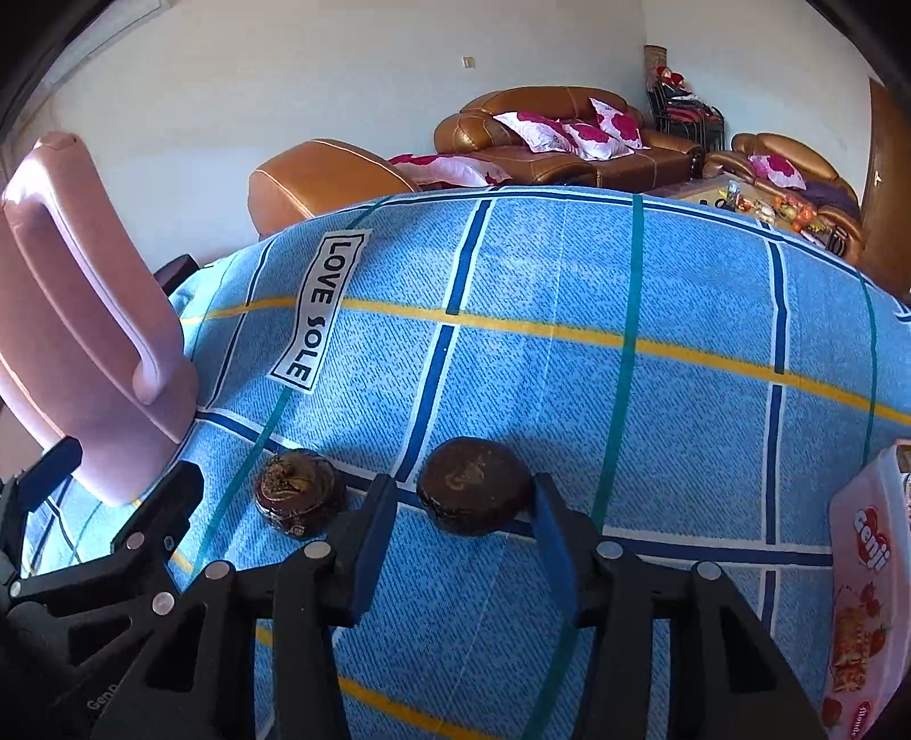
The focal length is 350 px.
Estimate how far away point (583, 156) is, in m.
1.618
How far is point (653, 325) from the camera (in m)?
0.130
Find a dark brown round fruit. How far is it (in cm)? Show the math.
Location: (472, 484)
Edges: (431, 515), (513, 453)
Span in the image = sqrt((513 - 431)^2 + (515 - 453)^2) = 103 px
True span: about 3.5 cm
Distance from the camera = focal length * true span / span in the image = 350 * 3.5 / 103 = 11.9 cm
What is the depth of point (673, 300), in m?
0.128
